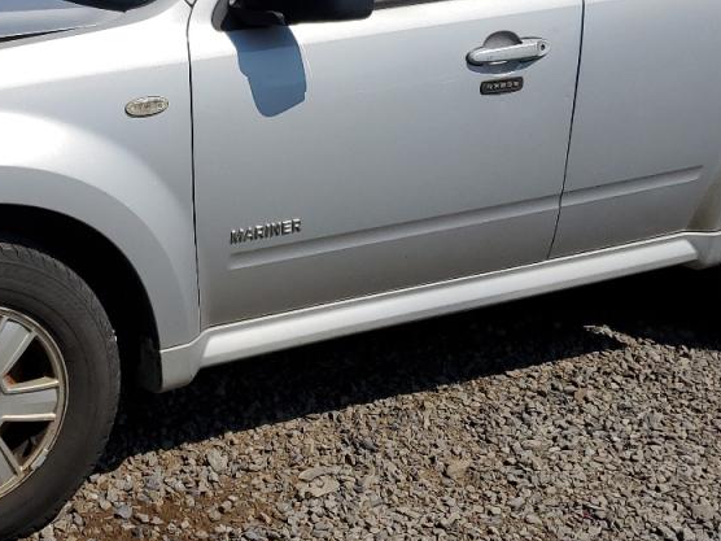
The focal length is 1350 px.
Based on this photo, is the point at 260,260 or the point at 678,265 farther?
the point at 678,265

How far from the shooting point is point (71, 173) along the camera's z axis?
3.14 m

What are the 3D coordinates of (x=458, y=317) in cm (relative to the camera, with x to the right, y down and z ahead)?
(36, 17, 513)

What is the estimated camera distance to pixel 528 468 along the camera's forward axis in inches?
159

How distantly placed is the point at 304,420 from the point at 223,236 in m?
0.93

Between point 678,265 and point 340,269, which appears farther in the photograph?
point 678,265

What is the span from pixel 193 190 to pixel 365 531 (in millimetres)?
1020

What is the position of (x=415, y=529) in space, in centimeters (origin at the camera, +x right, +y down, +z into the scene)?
(14, 69, 367)

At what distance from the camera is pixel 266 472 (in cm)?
391

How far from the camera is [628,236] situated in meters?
4.40

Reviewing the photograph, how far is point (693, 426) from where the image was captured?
4.37 m

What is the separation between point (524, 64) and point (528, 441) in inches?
45.1

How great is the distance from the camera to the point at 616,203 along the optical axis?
4.27m

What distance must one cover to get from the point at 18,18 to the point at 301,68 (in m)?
0.74

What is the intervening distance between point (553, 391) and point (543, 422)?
9.3 inches

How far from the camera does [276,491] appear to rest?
3.81m

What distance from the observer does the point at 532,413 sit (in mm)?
4377

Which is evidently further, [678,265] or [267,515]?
[678,265]

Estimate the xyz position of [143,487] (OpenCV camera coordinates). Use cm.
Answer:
(-61, 61, 378)

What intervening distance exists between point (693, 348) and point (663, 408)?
0.55 meters

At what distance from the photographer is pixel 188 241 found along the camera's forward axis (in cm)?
342
